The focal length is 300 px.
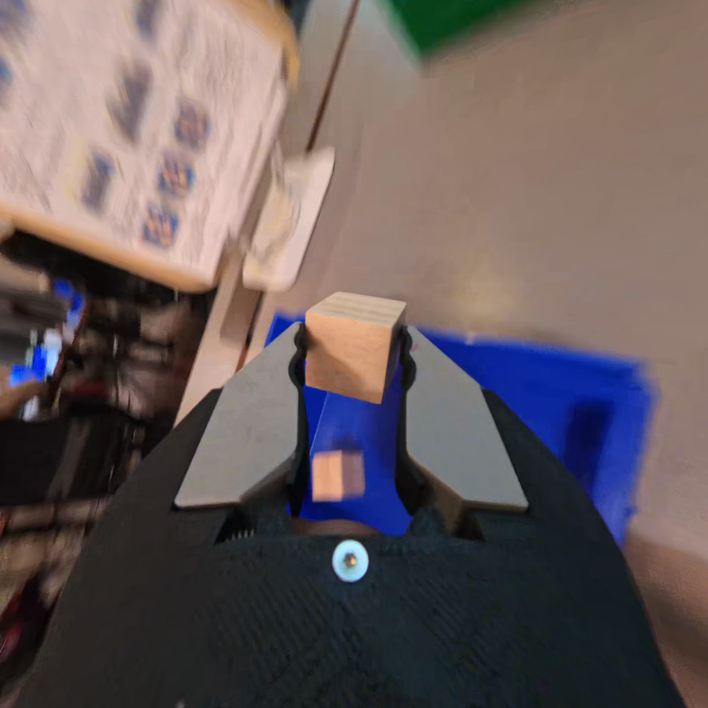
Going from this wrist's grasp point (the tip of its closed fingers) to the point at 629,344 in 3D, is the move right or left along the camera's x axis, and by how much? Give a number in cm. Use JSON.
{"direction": "right", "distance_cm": 19.9}

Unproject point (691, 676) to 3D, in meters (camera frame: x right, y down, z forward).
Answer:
(0.189, 0.180, 0.166)

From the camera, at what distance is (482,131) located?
1.065 ft

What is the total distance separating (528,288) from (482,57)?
29.8cm

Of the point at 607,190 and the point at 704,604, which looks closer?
the point at 704,604

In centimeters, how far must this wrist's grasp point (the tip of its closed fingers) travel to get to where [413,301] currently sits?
19.7

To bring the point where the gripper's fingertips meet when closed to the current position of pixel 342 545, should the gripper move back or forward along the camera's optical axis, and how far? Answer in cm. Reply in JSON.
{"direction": "back", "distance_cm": 10.1}

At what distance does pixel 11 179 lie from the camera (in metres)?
0.270

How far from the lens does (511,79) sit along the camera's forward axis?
31.7 centimetres

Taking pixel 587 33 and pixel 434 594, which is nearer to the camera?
pixel 434 594

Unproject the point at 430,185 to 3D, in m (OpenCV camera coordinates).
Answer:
(0.091, -0.200, 0.352)

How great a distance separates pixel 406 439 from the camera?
7.6 cm

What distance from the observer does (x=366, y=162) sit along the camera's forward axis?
42.9 centimetres

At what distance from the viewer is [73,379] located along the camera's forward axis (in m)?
3.438

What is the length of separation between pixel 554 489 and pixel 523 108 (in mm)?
387

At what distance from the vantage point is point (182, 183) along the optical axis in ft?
1.095

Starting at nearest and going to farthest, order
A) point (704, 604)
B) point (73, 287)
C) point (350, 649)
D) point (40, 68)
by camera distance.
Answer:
point (350, 649)
point (704, 604)
point (40, 68)
point (73, 287)

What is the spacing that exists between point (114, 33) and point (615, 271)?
1.635ft

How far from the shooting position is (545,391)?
0.760ft

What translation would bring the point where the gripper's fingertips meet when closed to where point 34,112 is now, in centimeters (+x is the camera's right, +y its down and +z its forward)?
(-28.9, -20.4, 11.6)

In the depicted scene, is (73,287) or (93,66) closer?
(93,66)

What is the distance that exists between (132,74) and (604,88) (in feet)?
1.457

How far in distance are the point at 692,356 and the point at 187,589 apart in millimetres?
290

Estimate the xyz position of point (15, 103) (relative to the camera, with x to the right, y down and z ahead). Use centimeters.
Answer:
(-29.9, -22.2, 26.2)

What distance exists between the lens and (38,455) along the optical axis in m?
1.451

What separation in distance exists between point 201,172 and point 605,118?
0.400 meters

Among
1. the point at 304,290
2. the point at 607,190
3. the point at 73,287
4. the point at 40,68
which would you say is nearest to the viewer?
the point at 607,190
